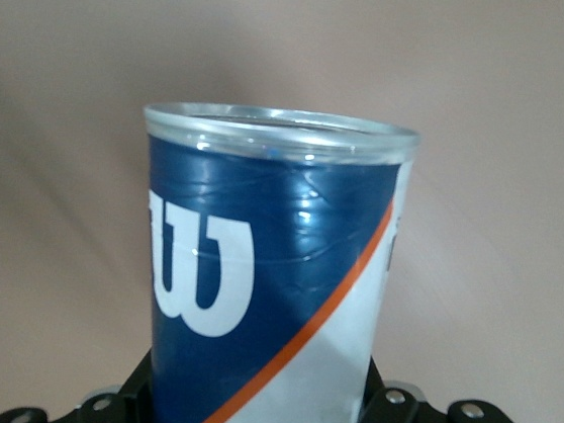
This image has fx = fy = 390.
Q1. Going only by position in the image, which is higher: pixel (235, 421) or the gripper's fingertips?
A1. the gripper's fingertips

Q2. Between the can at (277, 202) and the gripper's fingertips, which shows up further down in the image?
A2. the gripper's fingertips

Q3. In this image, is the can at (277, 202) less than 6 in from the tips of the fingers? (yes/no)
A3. yes

